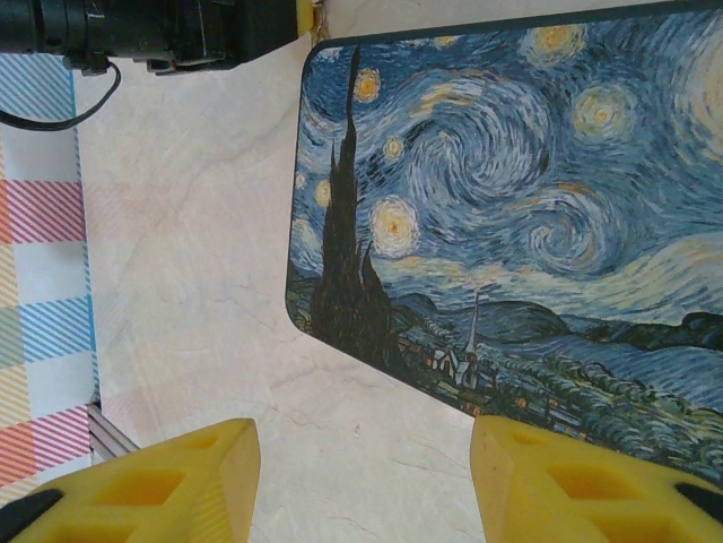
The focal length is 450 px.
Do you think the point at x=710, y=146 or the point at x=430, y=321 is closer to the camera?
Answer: the point at x=710, y=146
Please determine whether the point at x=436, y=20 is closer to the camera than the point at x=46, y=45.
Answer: no
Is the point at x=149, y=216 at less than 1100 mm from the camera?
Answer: yes
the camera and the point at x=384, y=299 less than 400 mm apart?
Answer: yes
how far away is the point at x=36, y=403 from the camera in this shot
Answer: 655 mm
